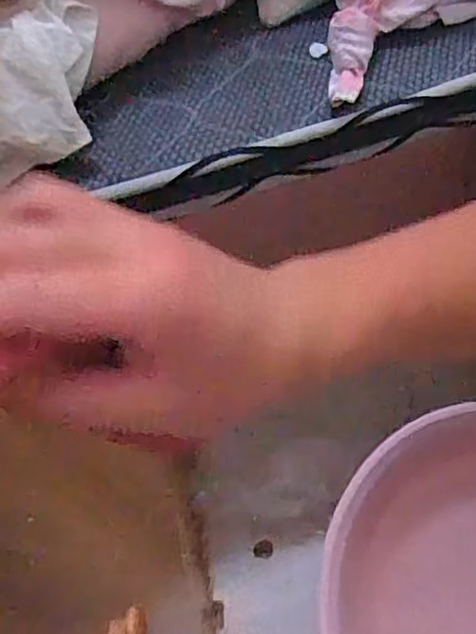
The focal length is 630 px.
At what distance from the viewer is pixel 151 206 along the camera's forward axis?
1.979ft

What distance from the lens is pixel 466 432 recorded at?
76.1 centimetres

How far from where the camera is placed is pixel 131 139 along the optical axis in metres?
0.584

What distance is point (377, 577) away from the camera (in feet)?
2.346

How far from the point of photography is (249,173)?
58.7 centimetres

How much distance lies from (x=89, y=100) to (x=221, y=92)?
123 millimetres

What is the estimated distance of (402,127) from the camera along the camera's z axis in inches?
22.63

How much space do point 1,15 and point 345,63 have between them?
0.307m

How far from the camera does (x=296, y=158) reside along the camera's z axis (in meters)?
0.584

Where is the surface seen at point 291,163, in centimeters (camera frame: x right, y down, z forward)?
(5.2, -15.1, 58.9)

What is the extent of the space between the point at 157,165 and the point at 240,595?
0.490m

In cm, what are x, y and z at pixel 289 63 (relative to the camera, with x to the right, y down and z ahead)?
(5.2, -26.2, 60.6)

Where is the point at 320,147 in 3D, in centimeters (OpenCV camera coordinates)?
(7.8, -16.4, 57.6)

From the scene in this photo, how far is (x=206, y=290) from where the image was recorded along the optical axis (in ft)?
0.813

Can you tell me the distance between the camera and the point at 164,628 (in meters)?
0.760

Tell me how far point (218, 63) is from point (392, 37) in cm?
18.0
